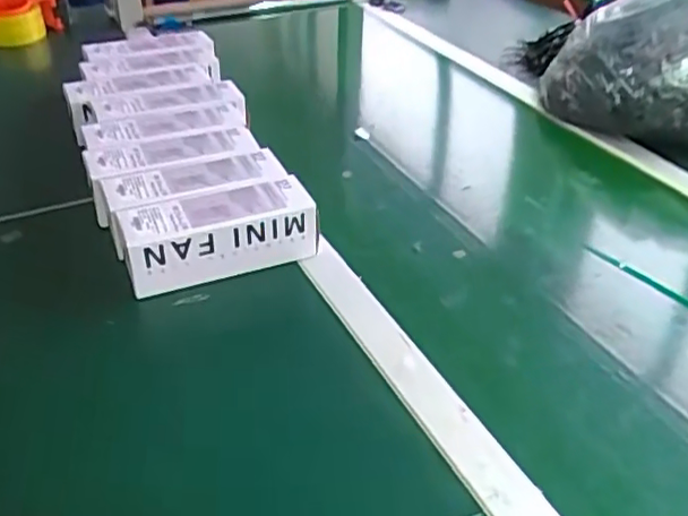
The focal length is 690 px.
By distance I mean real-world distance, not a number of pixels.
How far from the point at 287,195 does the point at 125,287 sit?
176 millimetres

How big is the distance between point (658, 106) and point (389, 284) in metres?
0.408

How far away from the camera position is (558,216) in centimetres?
103.3

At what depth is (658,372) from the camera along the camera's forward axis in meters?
0.566

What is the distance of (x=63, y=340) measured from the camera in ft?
2.237

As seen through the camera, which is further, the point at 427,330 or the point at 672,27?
the point at 672,27

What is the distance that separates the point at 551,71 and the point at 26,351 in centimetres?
75.1

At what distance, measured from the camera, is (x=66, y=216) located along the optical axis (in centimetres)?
73.4

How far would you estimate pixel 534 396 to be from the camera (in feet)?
1.809

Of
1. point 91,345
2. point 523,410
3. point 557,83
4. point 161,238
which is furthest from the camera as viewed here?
point 557,83

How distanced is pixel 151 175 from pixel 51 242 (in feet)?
0.419

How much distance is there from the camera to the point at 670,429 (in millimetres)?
526

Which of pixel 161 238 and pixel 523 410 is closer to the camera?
pixel 523 410

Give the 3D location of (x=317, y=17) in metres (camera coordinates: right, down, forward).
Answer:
(-0.054, -0.490, 1.398)

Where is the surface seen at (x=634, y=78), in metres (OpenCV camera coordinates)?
(0.360, -0.222, 0.852)

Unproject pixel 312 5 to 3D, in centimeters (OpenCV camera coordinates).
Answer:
(-6.0, -48.7, 132.0)

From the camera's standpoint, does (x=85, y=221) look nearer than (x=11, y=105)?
Yes

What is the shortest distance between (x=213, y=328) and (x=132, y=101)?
333 millimetres

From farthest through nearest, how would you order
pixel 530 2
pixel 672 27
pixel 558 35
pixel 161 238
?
pixel 530 2, pixel 558 35, pixel 672 27, pixel 161 238

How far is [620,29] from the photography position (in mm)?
878

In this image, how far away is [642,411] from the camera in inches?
21.18

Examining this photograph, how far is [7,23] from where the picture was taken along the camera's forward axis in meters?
1.139

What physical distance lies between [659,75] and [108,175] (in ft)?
2.106
